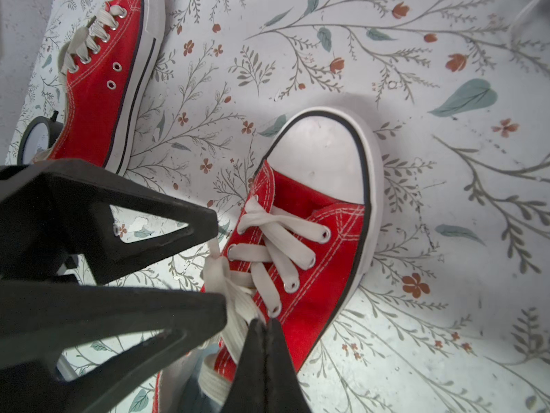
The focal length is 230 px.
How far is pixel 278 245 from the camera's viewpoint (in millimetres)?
131

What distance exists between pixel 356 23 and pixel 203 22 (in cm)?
16.9

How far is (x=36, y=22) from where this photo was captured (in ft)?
1.41

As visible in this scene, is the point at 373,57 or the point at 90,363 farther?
the point at 90,363

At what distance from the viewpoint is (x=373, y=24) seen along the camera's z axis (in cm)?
17.8

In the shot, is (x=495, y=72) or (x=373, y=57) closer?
(x=495, y=72)

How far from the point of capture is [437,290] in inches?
5.76

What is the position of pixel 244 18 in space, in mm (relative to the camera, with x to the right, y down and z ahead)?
(-31, -176, 227)

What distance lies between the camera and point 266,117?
8.10 inches

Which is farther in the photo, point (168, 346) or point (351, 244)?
point (351, 244)

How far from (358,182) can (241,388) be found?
105mm

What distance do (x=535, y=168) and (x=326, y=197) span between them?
0.12m

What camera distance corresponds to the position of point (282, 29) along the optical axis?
0.21 metres

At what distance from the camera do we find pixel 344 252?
0.13m

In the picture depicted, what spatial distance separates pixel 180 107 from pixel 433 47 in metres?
0.23

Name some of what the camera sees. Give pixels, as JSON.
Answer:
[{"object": "laces", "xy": [277, 246]}]

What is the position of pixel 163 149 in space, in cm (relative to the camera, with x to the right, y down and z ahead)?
(-12.6, -6.0, 25.3)

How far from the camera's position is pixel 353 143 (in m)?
0.13
